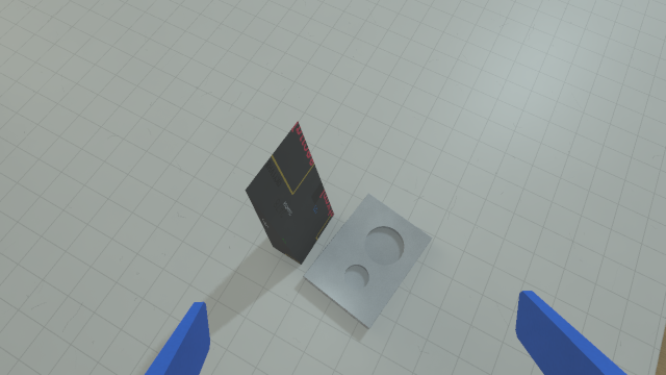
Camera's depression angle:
68°
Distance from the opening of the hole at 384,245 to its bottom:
0.2 in
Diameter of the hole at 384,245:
1.3 in
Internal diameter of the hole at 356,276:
0.8 in
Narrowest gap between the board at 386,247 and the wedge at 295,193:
0.3 in
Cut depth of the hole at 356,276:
0.2 in
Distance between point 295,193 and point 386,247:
4.1 in
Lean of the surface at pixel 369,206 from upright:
90°
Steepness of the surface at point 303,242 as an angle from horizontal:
77°
